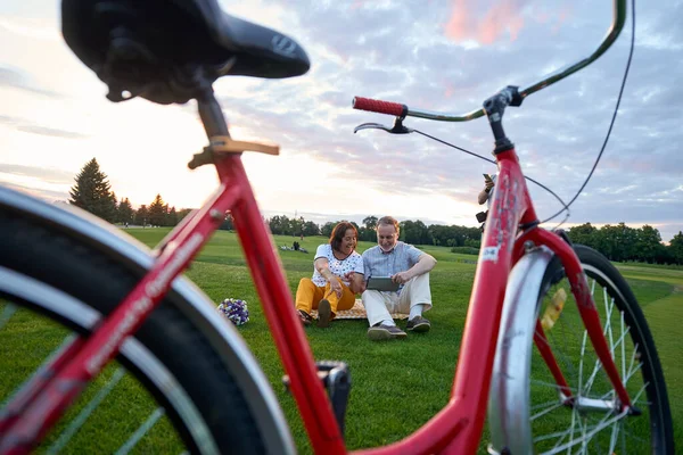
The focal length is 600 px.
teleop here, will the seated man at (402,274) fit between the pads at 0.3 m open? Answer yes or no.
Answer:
No.
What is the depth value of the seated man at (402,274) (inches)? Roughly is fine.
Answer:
Looks like 189 in.
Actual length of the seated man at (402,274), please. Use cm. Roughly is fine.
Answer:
That's around 99 cm.
